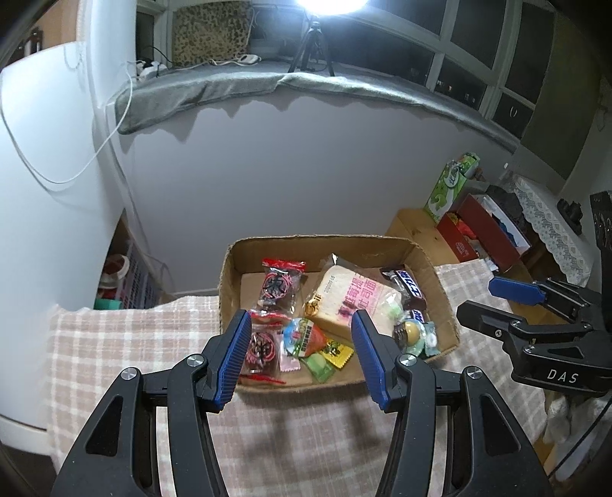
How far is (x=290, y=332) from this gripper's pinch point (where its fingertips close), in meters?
0.13

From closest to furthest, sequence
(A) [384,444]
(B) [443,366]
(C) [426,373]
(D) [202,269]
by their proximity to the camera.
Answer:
(C) [426,373] < (A) [384,444] < (B) [443,366] < (D) [202,269]

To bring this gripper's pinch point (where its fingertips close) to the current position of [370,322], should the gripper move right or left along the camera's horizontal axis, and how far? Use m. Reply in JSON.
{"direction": "right", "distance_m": 0.033}

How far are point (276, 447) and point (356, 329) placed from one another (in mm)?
190

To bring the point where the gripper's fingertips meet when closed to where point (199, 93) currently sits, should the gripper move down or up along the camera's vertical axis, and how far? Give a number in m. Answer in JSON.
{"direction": "up", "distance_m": 0.392}

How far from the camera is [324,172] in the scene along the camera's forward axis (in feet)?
2.19

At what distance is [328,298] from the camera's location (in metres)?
0.26

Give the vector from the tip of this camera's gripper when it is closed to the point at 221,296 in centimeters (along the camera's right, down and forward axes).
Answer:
(-8.0, 0.8, 9.2)

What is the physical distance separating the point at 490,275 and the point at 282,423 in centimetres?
46.3

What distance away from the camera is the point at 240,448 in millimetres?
178

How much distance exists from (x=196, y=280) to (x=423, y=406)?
0.99 meters

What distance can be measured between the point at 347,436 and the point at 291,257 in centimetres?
23.1

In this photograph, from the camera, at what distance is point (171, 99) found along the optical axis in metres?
0.39

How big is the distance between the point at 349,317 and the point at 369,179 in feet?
1.95

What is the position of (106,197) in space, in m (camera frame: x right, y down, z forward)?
(-0.508, -0.147, 0.442)

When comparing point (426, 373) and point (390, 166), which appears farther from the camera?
point (390, 166)

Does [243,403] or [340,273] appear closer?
[243,403]

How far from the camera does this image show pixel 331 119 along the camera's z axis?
537 millimetres

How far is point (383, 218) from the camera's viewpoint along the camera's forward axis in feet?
2.94

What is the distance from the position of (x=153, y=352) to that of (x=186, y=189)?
0.49 meters

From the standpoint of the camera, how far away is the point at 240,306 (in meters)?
0.28

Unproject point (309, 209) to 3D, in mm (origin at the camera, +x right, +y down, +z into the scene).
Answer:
(25, -147, 768)

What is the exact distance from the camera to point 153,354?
0.23 metres

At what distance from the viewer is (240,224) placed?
0.75 m

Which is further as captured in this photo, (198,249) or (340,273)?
(198,249)

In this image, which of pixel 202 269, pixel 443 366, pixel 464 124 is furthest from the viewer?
pixel 202 269

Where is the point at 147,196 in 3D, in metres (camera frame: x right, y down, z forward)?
(-0.449, -0.168, 0.564)
